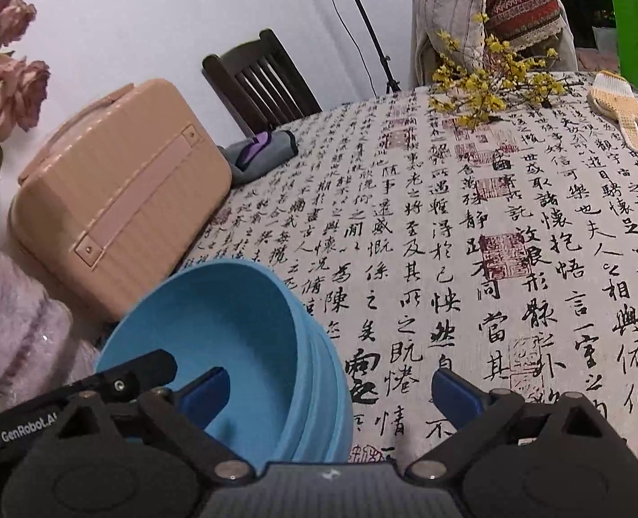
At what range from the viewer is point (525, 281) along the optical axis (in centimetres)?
21.5

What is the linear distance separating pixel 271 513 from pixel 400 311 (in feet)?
0.711

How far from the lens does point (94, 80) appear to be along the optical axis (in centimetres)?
47.2

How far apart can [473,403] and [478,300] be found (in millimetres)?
151

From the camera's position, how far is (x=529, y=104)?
1.285 ft

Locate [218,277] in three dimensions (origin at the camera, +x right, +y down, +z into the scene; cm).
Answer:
(-5.8, 1.0, 18.8)

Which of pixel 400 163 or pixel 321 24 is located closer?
pixel 400 163

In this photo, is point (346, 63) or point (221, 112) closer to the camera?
point (221, 112)

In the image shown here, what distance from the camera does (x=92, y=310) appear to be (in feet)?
1.138

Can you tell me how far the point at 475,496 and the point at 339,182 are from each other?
40.5 cm

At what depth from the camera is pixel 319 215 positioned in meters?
0.385

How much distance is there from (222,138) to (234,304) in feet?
2.326

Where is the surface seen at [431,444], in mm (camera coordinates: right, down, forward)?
(66, 108, 168)

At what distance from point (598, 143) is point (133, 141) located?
57.9 centimetres

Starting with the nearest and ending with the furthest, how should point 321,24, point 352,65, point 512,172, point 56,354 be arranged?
point 56,354 < point 512,172 < point 321,24 < point 352,65

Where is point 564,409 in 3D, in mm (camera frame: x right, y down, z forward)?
(65, 38, 64)

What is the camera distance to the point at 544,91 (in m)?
0.355

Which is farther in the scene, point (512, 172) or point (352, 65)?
point (352, 65)

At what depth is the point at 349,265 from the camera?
0.306 meters

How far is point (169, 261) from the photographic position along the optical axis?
42.4 cm

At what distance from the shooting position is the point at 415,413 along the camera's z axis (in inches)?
7.34

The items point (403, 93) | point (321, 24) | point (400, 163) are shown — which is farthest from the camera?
point (321, 24)

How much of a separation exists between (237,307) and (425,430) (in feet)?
0.448
